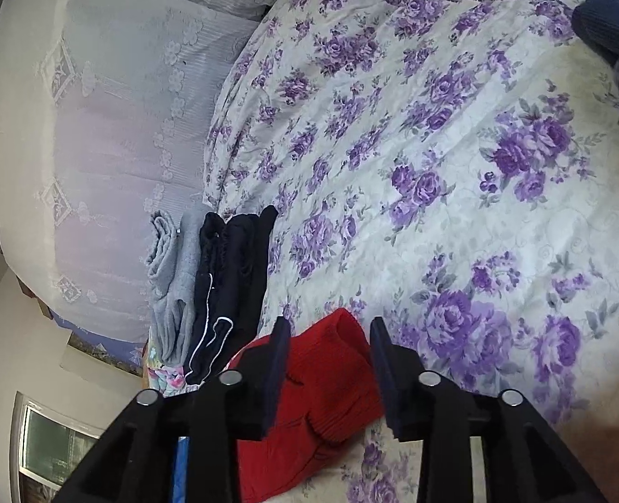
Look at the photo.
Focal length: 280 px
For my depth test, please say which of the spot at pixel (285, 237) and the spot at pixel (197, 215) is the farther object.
the spot at pixel (197, 215)
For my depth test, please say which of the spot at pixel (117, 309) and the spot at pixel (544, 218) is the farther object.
the spot at pixel (117, 309)
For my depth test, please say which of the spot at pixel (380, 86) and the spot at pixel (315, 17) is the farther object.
the spot at pixel (315, 17)
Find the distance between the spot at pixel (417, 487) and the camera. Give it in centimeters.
8.4 cm
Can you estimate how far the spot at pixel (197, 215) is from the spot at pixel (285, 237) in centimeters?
16.7 cm
